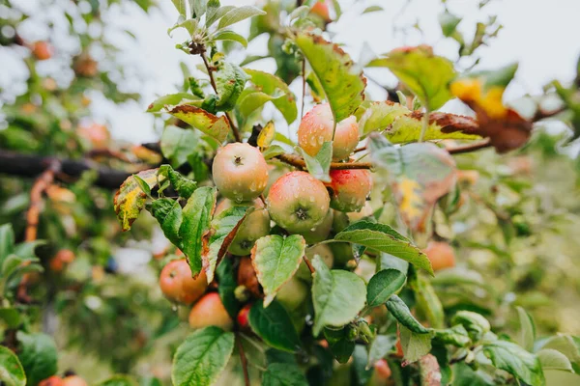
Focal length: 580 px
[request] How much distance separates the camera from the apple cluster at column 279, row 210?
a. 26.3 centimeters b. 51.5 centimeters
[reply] b
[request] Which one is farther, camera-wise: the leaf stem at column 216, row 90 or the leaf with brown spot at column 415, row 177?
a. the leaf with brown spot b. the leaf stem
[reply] b
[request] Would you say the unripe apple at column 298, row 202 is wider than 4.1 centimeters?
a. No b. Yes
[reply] b
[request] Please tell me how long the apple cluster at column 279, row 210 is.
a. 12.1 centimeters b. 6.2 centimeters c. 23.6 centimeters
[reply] c
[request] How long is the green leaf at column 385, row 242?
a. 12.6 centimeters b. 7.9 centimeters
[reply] b
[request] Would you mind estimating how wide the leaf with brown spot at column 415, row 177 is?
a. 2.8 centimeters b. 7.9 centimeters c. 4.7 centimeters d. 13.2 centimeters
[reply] c
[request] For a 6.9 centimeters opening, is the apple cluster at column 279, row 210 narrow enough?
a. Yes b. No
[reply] b
